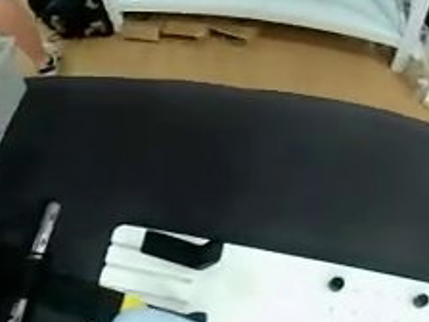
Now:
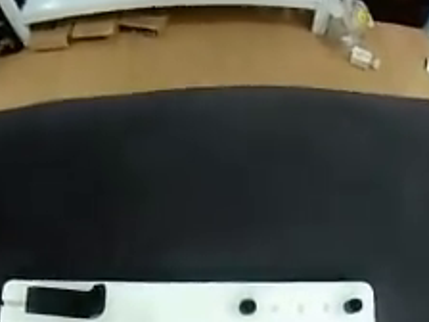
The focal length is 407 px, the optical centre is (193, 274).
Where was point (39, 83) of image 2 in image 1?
[125, 70]
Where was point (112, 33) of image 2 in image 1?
[202, 36]
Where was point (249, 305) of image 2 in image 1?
[339, 283]
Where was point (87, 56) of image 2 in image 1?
[178, 51]
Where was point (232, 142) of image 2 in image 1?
[337, 146]
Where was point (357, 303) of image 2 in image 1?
[424, 299]
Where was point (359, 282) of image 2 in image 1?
[428, 283]
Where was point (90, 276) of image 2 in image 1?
[199, 234]
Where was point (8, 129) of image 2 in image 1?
[134, 94]
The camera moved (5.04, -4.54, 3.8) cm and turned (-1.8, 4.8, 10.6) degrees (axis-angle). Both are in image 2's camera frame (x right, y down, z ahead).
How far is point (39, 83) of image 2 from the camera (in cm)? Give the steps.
Same point in image 1: (125, 70)
Lens distortion: too large to triangulate
Depth by eye ≈ 128.0 cm
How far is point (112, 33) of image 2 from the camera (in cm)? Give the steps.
Same point in image 1: (202, 36)
Lens distortion: too large to triangulate
Depth by eye ≈ 126.8 cm
